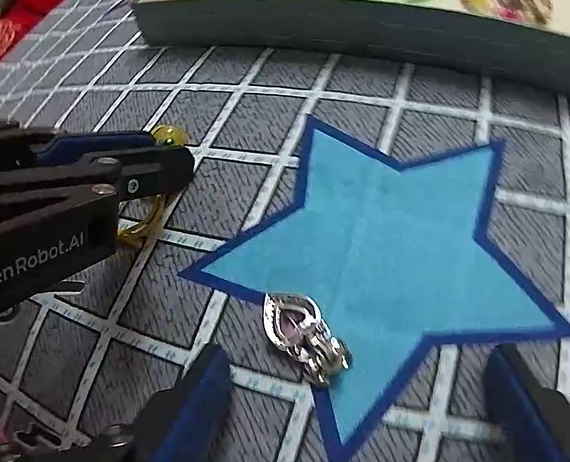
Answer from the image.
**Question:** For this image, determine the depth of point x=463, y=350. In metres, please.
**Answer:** 0.117 m.

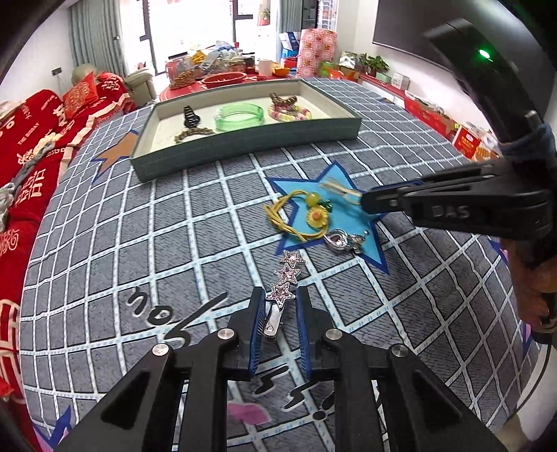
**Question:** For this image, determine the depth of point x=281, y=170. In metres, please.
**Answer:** 0.217 m.

